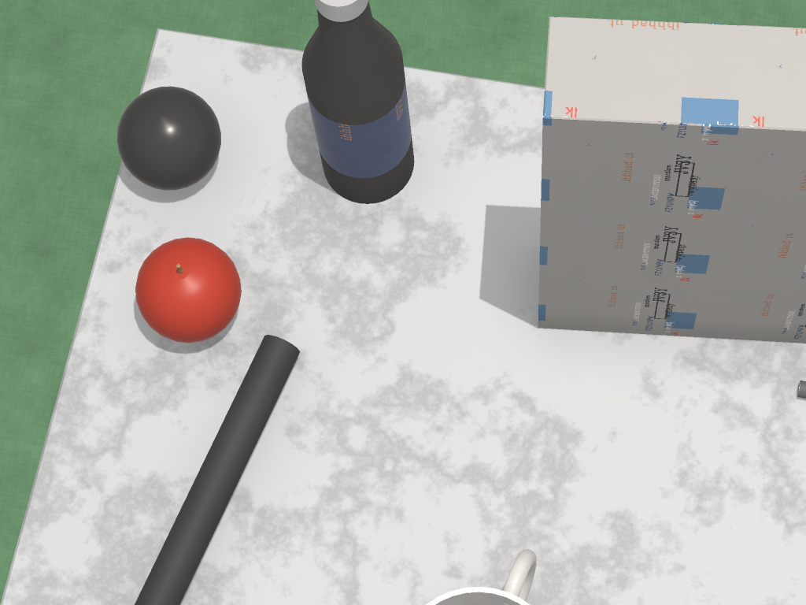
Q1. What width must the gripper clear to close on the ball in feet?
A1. Around 0.2 ft.

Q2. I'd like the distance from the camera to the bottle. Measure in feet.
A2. Around 3.9 ft.

